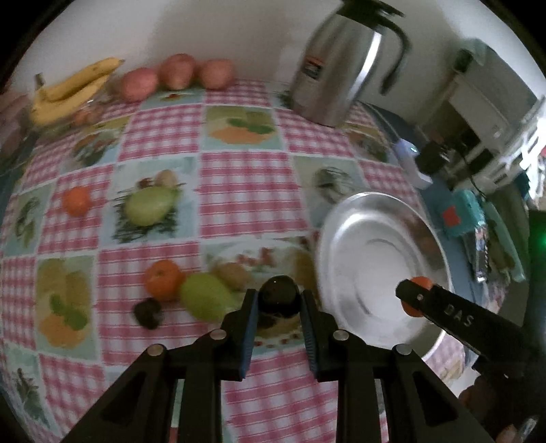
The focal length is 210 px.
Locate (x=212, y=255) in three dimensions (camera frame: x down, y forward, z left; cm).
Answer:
(1.5, 20.1, 6.4)

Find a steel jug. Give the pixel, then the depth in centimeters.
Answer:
[341, 65], 22.9 centimeters

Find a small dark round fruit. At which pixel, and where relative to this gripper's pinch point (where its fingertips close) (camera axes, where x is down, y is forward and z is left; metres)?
(278, 295), offset (-0.003, -0.015, -0.001)

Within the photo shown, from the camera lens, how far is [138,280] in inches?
6.72

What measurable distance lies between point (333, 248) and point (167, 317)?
18.9 cm

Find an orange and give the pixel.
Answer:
[77, 201]

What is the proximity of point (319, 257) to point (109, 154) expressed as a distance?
0.31 metres

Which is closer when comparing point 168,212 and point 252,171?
point 168,212

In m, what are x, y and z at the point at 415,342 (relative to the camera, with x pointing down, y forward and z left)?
(0.134, 0.205, -0.182)

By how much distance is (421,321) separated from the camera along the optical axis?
0.23 m

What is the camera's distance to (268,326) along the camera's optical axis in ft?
0.58

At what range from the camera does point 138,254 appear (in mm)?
180

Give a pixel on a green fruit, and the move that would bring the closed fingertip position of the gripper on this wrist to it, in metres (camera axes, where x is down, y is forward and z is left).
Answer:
(205, 300), offset (0.013, 0.022, 0.055)

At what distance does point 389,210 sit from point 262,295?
0.24 meters

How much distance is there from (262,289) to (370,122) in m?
0.47

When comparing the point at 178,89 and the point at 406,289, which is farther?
the point at 178,89

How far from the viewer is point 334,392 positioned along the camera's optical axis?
17.0 cm

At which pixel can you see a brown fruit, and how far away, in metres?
(234, 274), 0.180 metres

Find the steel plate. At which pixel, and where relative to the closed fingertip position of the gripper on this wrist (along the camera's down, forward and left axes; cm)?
[345, 218], offset (-6.0, 11.3, -8.3)

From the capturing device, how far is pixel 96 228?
0.572ft

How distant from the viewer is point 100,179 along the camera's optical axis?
19.4 cm

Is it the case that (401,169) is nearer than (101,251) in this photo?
No

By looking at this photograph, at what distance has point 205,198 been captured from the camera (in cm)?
22.2
